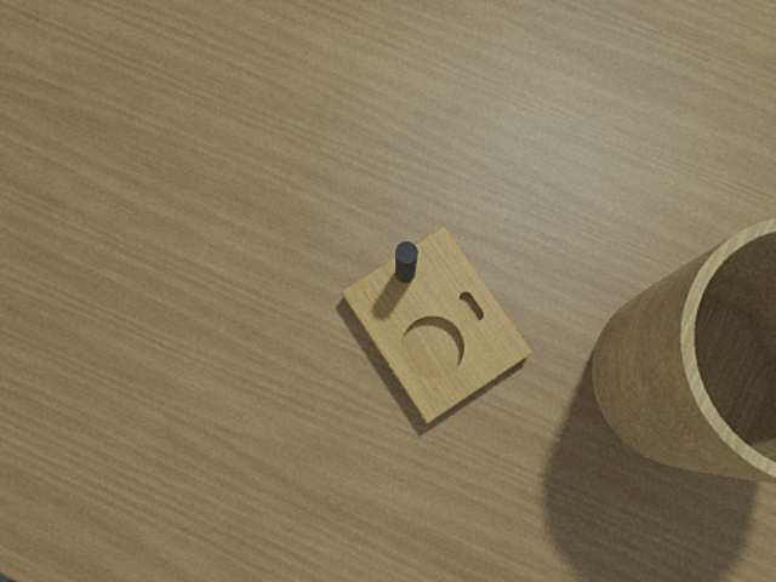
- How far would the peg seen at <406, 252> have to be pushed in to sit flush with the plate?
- 4.7 cm
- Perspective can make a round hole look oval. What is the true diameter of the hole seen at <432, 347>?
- 3.4 cm
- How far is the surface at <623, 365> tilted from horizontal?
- 89 deg
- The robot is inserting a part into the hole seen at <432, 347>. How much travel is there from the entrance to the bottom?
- 0.9 cm
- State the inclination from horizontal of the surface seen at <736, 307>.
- 88 deg
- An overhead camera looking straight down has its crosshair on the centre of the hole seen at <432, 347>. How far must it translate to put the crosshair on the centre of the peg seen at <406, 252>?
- 4.3 cm
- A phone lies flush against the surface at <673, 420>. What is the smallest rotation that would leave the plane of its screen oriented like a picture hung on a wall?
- 0 deg
